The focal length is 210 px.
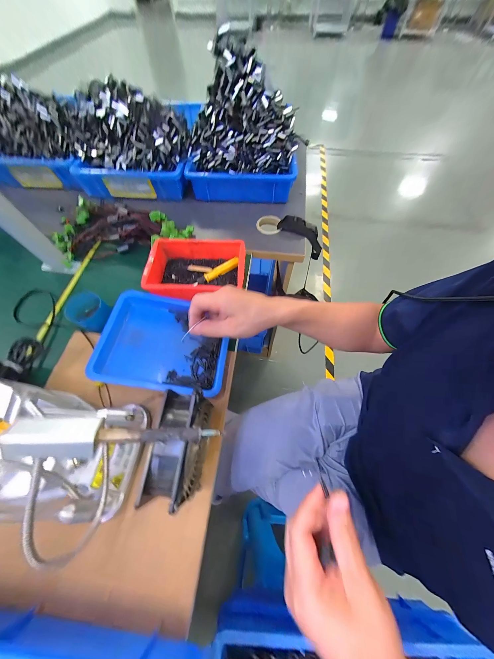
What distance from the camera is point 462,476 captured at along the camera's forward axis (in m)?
0.178

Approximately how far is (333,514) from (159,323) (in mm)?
378

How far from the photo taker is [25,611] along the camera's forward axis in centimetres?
25.2

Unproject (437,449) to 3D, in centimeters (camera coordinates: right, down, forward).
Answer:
(19.4, 12.3, 21.7)

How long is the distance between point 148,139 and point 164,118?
0.223 ft

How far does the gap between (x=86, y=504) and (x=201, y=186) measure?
0.664 metres

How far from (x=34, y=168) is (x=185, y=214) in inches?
16.17

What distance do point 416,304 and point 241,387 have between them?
93.0 cm

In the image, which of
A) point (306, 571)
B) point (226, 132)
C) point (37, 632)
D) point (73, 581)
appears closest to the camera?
point (306, 571)

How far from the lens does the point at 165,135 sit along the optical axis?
526 millimetres

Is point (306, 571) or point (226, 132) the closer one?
point (306, 571)

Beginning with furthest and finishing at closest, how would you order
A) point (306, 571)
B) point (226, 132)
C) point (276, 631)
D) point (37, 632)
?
point (226, 132) > point (276, 631) > point (37, 632) > point (306, 571)

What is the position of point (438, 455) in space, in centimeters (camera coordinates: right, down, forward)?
(19.3, 12.7, 21.4)

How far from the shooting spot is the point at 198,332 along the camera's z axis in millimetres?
321

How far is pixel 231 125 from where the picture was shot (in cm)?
51.4

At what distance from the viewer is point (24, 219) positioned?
414 millimetres

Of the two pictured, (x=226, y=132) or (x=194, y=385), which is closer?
(x=194, y=385)

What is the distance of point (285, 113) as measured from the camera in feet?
1.706

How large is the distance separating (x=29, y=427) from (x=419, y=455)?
0.388 m

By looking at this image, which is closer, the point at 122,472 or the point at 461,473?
the point at 461,473

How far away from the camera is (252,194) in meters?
0.563

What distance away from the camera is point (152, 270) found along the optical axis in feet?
1.408

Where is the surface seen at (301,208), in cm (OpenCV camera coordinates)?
(16.2, -36.0, 63.1)
